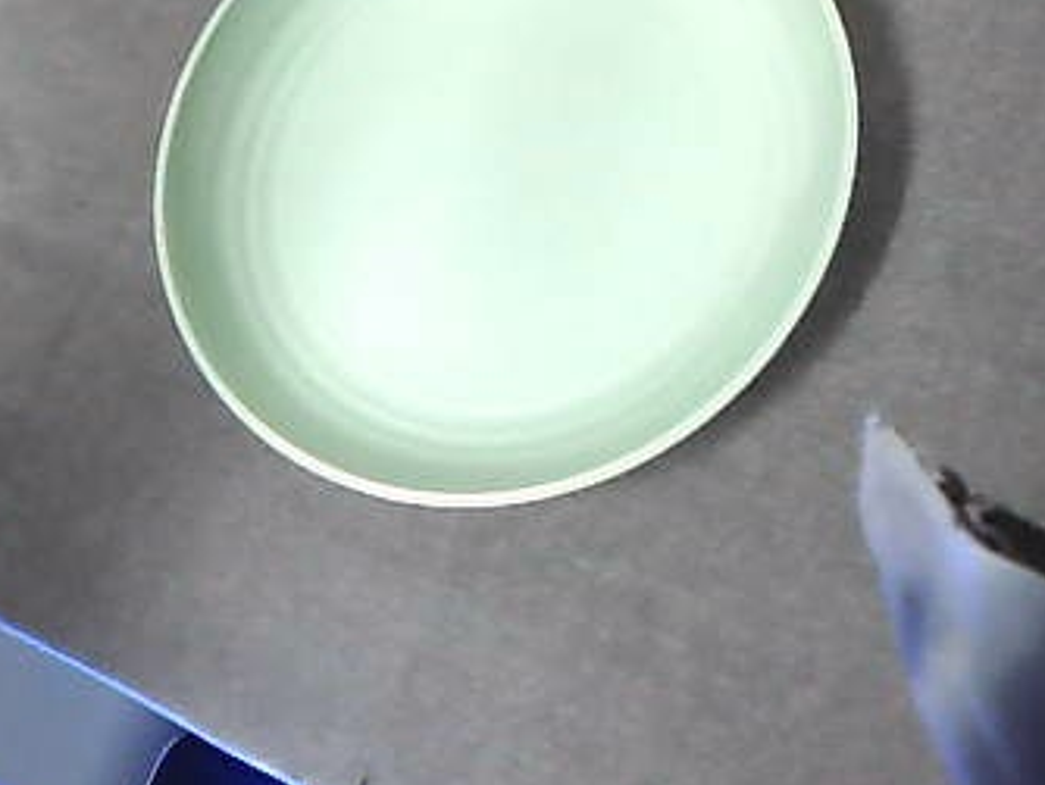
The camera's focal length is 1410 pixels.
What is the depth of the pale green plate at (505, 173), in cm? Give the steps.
Physical span ≈ 19.4 cm
Opposite edges: (158, 167), (852, 167)
Apparent span = 852 - 158 = 694 px
Distance from the camera = focal length × physical span / apparent span = 1410 × 19.4 / 694 = 39.4 cm
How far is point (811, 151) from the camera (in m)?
0.362
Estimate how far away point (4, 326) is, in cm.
44.4
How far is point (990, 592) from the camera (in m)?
0.111
